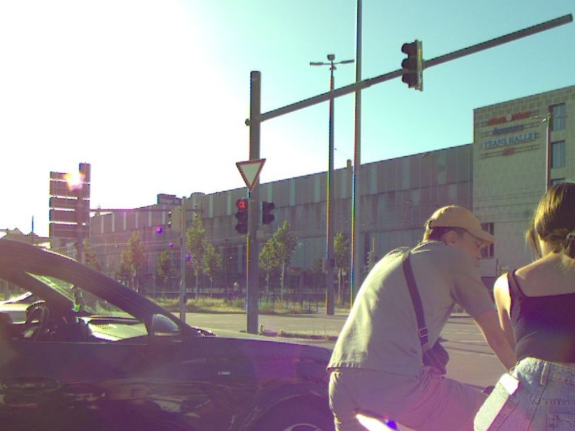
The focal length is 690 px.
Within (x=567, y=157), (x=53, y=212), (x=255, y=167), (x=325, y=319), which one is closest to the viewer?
(x=325, y=319)

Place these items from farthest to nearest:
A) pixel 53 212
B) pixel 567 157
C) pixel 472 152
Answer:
pixel 472 152 → pixel 567 157 → pixel 53 212

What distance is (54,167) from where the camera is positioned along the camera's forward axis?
3213 centimetres

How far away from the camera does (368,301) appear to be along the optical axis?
102 inches

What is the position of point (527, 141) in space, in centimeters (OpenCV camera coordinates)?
(2372, -693, 7253)

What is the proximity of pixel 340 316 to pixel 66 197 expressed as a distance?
3164cm

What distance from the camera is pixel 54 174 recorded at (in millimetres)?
32004

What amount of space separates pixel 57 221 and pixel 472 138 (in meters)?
55.2

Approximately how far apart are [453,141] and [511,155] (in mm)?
7449

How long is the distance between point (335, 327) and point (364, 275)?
0.25 m

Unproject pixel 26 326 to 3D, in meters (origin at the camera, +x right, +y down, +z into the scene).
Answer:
(-1.70, 0.69, 4.30)

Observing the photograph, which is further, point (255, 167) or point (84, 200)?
point (84, 200)

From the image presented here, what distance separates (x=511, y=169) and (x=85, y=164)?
51982 mm

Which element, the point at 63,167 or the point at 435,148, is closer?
the point at 63,167

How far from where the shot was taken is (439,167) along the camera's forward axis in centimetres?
8070

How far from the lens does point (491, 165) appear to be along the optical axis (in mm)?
75289

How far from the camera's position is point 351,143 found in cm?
2038

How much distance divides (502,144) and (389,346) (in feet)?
247

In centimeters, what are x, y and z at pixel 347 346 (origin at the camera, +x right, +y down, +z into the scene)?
(22, 47, 253)

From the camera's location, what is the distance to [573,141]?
226 feet

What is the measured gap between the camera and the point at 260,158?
16.4 m

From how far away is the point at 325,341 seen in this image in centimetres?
268

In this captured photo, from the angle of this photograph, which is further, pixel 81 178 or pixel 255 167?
pixel 81 178
